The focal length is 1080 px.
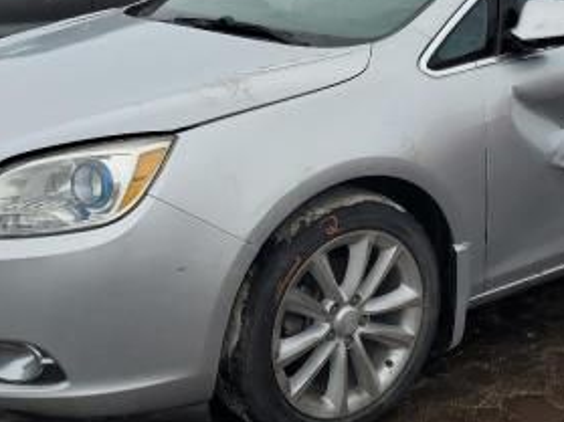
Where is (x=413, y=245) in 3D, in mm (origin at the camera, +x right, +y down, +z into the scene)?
(385, 101, 3144)

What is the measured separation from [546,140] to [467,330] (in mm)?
866

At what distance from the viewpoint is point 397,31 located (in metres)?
3.29

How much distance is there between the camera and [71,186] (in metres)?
2.79

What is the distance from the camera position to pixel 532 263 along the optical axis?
11.6 ft

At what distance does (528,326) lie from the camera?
3979 mm

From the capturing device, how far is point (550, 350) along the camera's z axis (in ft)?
12.3

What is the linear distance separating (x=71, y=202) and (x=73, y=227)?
72mm

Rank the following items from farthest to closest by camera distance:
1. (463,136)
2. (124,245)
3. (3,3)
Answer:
1. (3,3)
2. (463,136)
3. (124,245)

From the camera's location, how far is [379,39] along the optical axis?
3.27 m

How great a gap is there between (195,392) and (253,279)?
12.9 inches

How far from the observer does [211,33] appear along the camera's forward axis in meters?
3.58

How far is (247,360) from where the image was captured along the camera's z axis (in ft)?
9.49

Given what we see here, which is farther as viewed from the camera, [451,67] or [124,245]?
[451,67]

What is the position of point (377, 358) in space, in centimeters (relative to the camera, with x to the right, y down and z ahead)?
(28, 44, 322)

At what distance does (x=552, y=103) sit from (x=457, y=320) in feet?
2.56

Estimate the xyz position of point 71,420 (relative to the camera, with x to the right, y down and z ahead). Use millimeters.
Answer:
(-532, 533, 2857)

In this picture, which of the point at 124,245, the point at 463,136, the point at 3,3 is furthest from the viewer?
the point at 3,3

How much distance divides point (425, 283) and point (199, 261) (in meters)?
0.78

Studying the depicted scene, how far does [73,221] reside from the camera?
9.05 feet

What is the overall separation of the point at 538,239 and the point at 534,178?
214 millimetres

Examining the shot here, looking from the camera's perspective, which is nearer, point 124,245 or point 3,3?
point 124,245

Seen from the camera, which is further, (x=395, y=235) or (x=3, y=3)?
(x=3, y=3)
